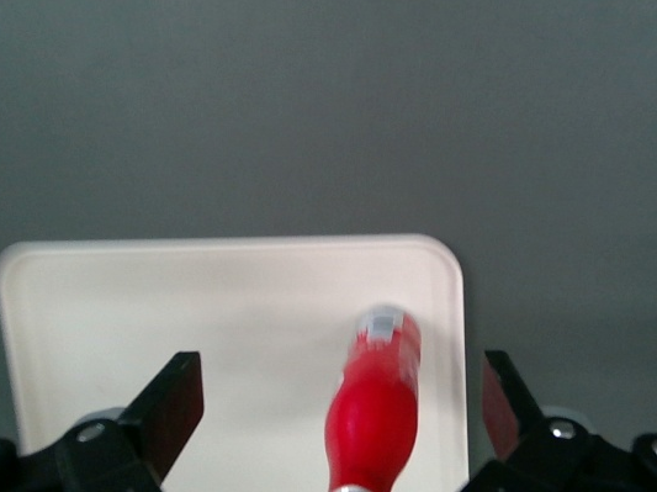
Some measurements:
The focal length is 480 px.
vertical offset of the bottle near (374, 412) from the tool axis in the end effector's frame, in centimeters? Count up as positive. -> -6
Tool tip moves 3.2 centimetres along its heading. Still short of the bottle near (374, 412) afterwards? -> yes
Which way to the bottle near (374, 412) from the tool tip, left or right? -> right
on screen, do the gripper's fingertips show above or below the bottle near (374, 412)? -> above
